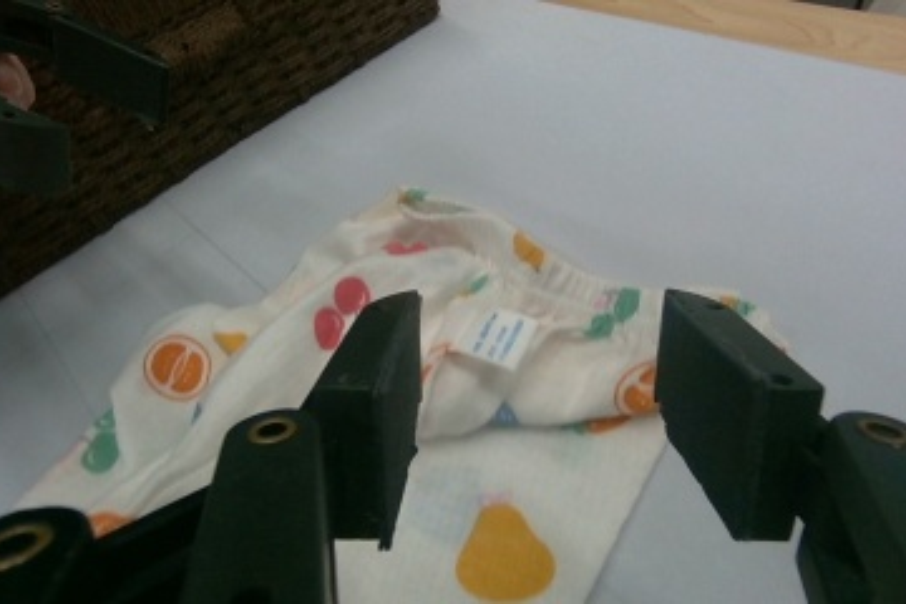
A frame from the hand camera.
To reach the wicker basket at (255, 54), which way would the white label need to slide across the image, right or left?
A. right
B. left
B. left
Is the wicker basket at (255, 54) farther from the camera than the cloth at (539, 434)? Select farther if so, closer if not.
A. closer
B. farther
B. farther
The wicker basket at (255, 54) is the destination. Which way should the cloth at (539, 434) be pushed: left or right?
A. right
B. left
B. left
